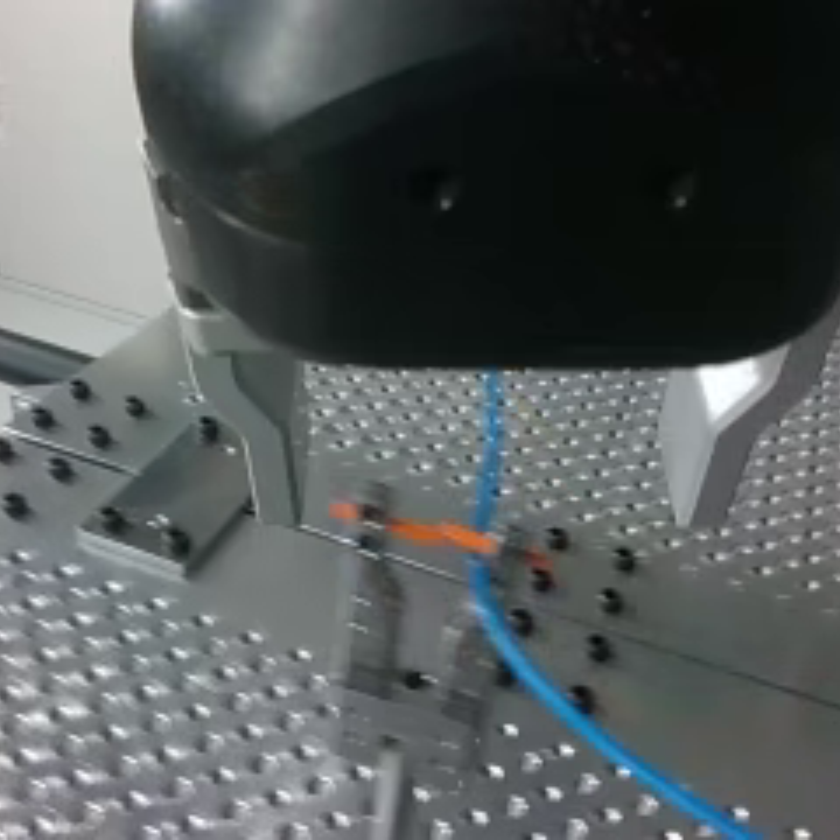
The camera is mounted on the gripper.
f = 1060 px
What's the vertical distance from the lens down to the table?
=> 284 millimetres
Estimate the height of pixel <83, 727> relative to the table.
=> 0 millimetres
